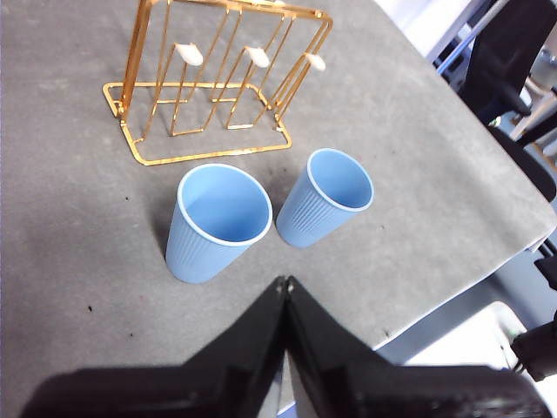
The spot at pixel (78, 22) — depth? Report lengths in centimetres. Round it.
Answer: That's 53 centimetres.
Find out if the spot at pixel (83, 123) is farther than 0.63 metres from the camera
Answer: No
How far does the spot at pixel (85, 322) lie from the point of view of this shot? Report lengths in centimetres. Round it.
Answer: I'd say 34 centimetres.
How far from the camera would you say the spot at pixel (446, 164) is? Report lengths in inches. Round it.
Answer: Estimated at 30 inches.
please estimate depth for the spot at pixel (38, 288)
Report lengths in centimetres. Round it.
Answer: 34 centimetres or so.
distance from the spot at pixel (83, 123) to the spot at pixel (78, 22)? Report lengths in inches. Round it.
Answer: Estimated: 7 inches.
